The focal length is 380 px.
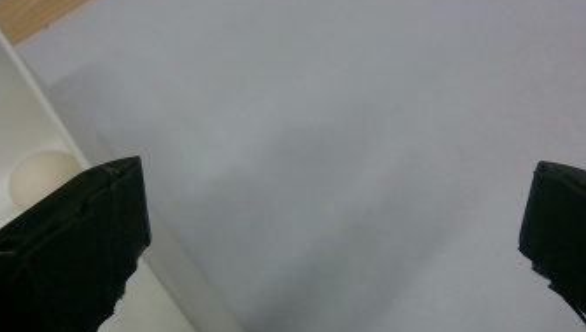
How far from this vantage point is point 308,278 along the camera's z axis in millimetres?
210

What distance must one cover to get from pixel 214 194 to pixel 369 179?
9.6cm

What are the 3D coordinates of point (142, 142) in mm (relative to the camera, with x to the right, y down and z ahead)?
(-100, -16, 254)

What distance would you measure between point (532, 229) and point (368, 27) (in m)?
0.233

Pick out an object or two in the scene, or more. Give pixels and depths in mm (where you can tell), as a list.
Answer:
- white tray (60,137)
- small pale ball (41,175): 223 mm

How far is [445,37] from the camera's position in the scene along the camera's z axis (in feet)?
0.894

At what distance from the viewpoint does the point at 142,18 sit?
0.302 metres

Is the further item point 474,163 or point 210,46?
point 210,46

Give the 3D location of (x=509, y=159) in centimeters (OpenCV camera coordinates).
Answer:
(13.3, -0.4, 23.0)

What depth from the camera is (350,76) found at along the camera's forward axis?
0.264 metres

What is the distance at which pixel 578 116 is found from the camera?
239mm

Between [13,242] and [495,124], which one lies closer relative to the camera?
[13,242]

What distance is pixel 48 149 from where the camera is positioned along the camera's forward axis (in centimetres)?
24.9

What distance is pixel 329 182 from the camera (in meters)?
0.233

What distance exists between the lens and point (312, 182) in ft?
0.766

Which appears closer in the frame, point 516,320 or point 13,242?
point 13,242

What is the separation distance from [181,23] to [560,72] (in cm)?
27.8

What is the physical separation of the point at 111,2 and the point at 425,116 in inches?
10.50
